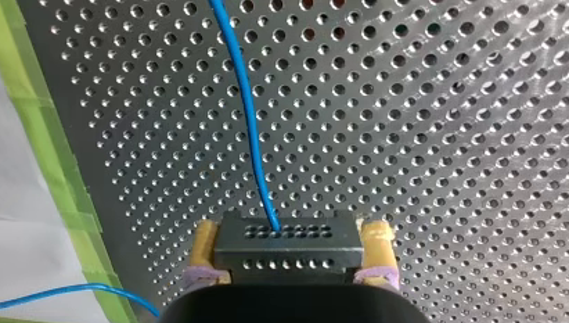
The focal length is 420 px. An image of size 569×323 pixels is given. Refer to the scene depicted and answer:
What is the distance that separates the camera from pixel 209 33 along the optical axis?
0.974 feet

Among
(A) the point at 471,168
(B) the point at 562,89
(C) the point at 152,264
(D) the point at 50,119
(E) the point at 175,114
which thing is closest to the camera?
(B) the point at 562,89

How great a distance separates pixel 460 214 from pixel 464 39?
0.481ft

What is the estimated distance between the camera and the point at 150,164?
1.244ft

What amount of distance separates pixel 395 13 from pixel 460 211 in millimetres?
172

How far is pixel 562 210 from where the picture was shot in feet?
1.066

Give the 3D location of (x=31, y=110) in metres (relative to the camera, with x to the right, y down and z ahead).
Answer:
(-0.219, -0.044, 0.365)

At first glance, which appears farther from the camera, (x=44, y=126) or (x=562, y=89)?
(x=44, y=126)

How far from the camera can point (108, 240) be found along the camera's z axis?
446 millimetres

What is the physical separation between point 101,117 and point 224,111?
110 millimetres

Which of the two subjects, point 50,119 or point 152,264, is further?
point 152,264

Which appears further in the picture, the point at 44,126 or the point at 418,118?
the point at 44,126

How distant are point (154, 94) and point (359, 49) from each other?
0.534 ft

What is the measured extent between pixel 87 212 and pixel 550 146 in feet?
1.365

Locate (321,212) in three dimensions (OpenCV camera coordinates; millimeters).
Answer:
(34, 46, 373)

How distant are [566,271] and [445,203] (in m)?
0.130

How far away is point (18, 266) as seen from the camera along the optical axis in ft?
1.690

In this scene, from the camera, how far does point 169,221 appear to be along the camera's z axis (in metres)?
0.412

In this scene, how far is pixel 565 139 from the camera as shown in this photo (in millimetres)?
295

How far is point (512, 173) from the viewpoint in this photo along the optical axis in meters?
0.319

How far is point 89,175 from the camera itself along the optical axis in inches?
15.63

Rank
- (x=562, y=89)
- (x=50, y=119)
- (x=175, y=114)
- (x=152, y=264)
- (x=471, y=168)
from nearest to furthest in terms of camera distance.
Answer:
(x=562, y=89) → (x=471, y=168) → (x=175, y=114) → (x=50, y=119) → (x=152, y=264)

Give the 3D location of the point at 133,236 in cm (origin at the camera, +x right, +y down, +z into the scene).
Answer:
(-15.7, 7.8, 43.5)
